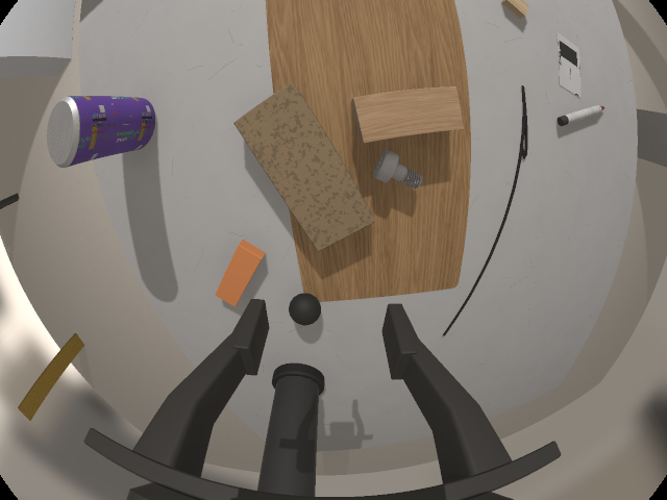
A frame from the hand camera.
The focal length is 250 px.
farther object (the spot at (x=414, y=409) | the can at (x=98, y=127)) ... the spot at (x=414, y=409)
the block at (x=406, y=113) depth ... 19 centimeters
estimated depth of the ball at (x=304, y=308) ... 28 centimeters
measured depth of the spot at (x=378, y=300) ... 32 centimeters
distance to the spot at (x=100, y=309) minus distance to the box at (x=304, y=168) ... 119 centimeters
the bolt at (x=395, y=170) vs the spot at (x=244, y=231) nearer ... the bolt at (x=395, y=170)
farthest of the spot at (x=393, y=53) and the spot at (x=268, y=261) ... the spot at (x=268, y=261)
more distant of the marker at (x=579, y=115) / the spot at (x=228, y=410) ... the spot at (x=228, y=410)
